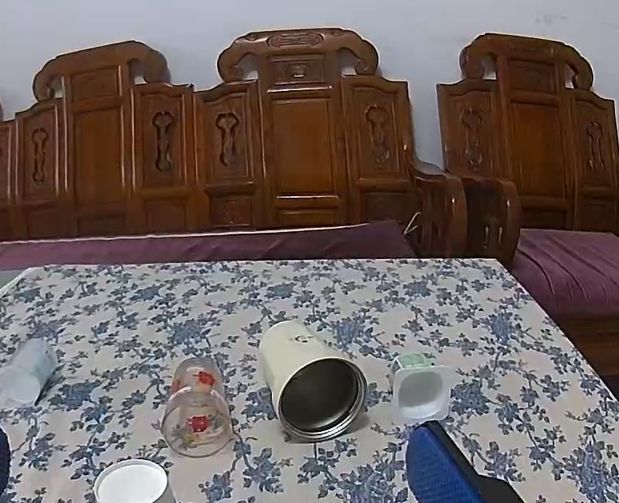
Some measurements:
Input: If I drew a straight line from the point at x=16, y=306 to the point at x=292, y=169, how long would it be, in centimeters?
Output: 100.2 cm
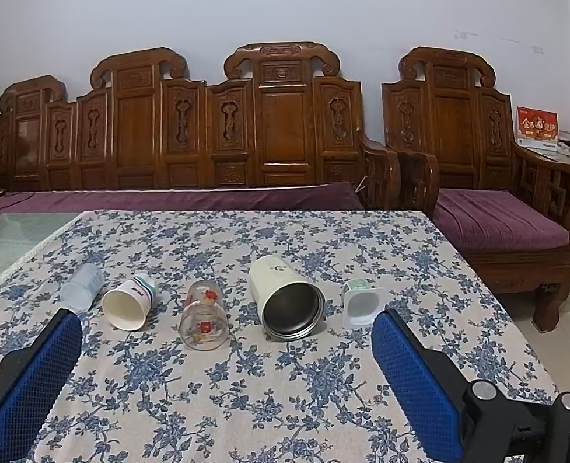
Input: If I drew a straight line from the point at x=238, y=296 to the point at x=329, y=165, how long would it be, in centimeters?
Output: 107.5 cm
